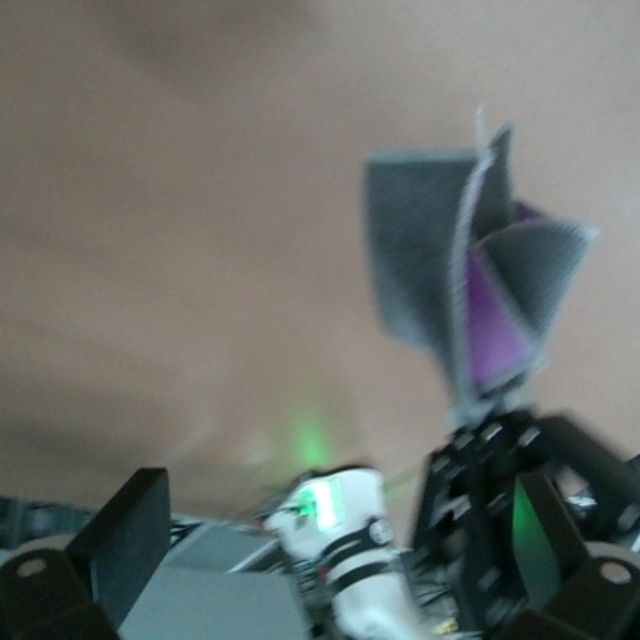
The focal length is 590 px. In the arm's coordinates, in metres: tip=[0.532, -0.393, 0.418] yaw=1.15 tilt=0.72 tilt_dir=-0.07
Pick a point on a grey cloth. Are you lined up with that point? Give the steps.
Grey cloth: pixel (474, 270)
Going straight down, the gripper lands at: (206, 12)
Gap right in the picture ≈ 0.089 m
Gap up in the picture ≈ -0.027 m
Picture right, in the arm's axes = (cos(yaw), sin(yaw)) = (cos(1.15), sin(1.15)) = (0.408, 0.913)
Picture up, in the arm's axes = (-sin(yaw), cos(yaw)) = (-0.913, 0.408)
Move = gap right · picture right + gap up · picture up = 0.089 · (0.408, 0.913) + (-0.027) · (-0.913, 0.408) = (0.061, 0.070) m
Goal = tip + move = (0.532, -0.393) + (0.061, 0.070) = (0.593, -0.323) m
Length of the move = √(0.061² + 0.070²) = 0.093 m
Lined up (within 0.02 m)? 0.093 ≥ 0.02, so no
